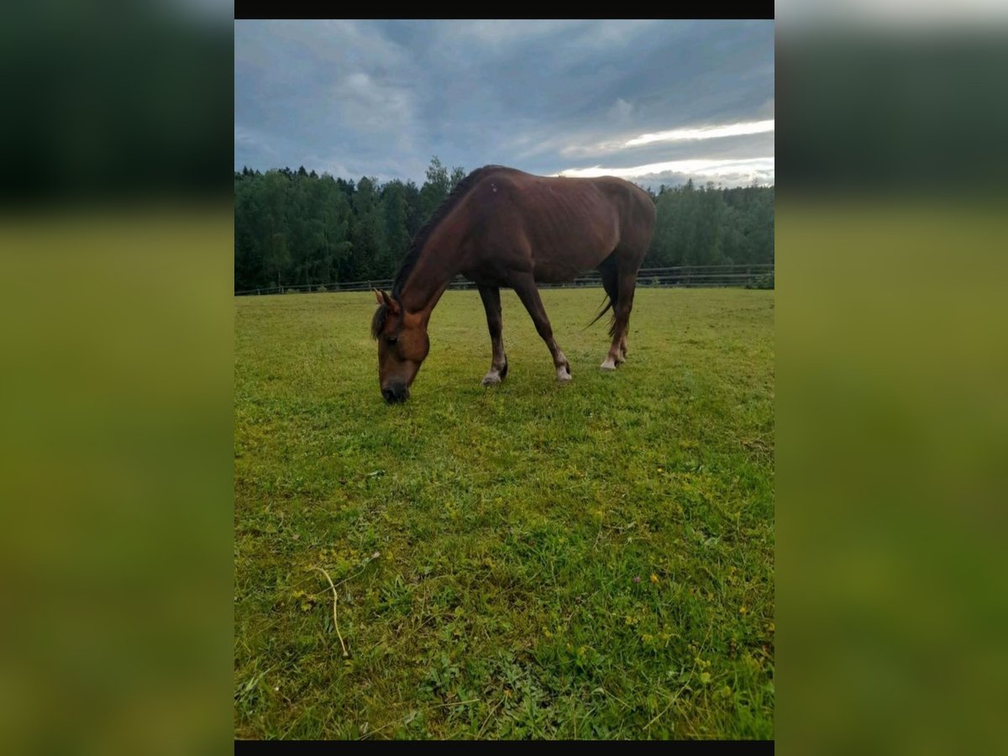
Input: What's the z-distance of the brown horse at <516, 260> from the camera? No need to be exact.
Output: 371 centimeters.
